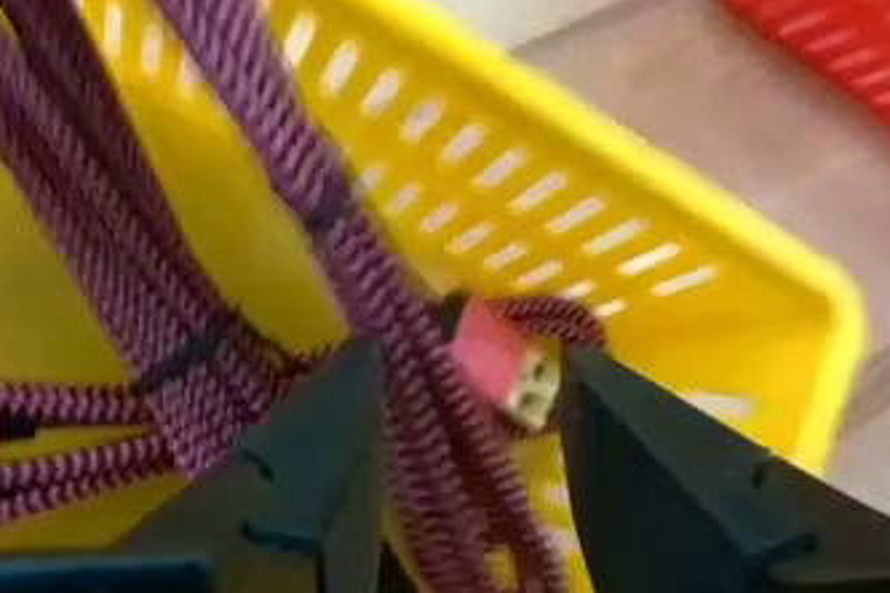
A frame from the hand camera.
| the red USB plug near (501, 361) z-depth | 134 mm |
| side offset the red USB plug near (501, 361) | right: 5 mm |
